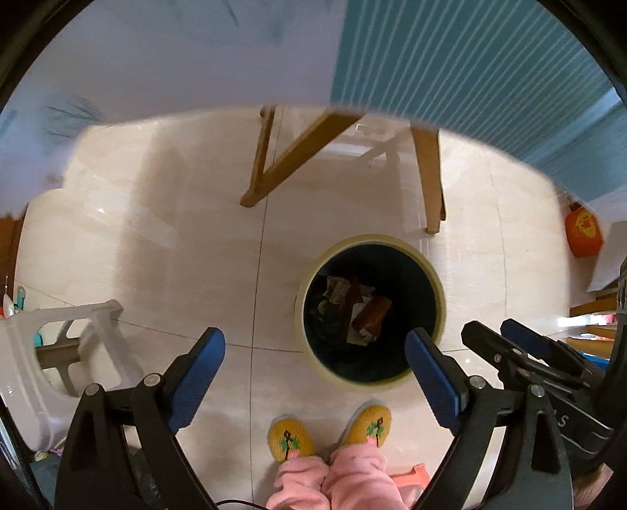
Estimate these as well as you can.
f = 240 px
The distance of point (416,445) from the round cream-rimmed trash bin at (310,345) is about 55.0 centimeters.
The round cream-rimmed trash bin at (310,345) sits 33.1 centimeters from the camera.
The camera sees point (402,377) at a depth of 31.7 centimeters.
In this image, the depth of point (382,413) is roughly 49.6 centimeters.
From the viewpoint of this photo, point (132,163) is 61.4 centimeters away.
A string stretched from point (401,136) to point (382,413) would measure 80.3 centimeters.
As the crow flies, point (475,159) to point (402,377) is 79.7 centimeters.
